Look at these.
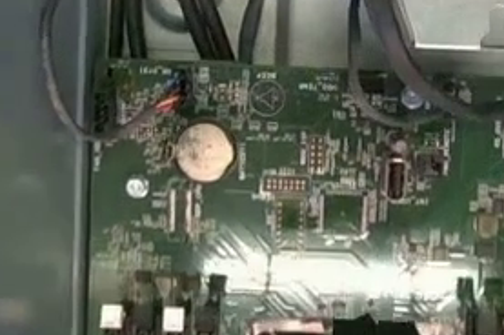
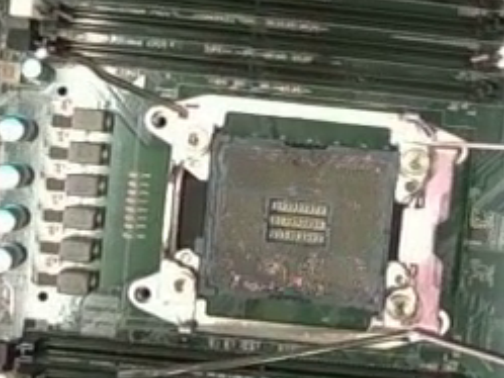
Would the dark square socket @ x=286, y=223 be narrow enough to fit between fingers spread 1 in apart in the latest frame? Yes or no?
no
